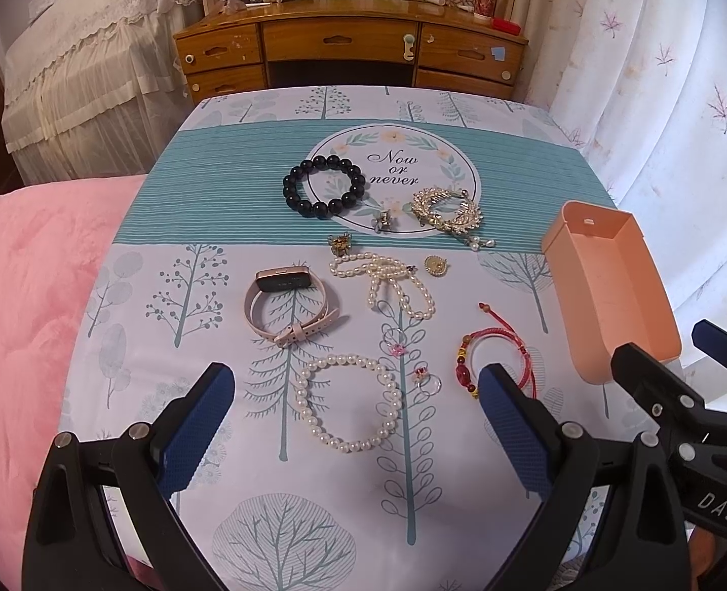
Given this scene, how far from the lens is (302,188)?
33.6 centimetres

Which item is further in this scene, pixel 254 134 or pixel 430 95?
pixel 430 95

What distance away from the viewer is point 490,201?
1.113 ft

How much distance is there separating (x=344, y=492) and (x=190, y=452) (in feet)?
0.51

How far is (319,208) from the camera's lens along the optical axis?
0.31 metres

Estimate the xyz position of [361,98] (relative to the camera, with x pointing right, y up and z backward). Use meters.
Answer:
(-0.002, 0.334, -0.456)

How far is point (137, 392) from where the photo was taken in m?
0.22

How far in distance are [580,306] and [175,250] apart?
0.41 meters

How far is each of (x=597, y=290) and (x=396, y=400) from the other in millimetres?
257

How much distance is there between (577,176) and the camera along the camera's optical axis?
15.23 inches

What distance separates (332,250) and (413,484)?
8.35 inches

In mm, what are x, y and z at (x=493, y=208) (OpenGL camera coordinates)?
(153, 100, -333)

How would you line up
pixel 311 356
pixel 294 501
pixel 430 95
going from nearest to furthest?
1. pixel 294 501
2. pixel 311 356
3. pixel 430 95

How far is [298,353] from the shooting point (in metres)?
0.24

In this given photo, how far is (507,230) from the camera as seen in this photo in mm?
317

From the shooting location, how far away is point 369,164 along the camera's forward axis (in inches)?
14.20

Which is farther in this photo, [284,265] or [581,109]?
[581,109]

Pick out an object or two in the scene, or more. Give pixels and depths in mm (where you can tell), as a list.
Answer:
- wooden desk (350, 51): 848 mm
- white curtain (670, 107)
- red cord bracelet (497, 360)
- gold leaf brooch (445, 211): 326 mm
- pink blanket (26, 309)
- pearl bracelet (348, 403)
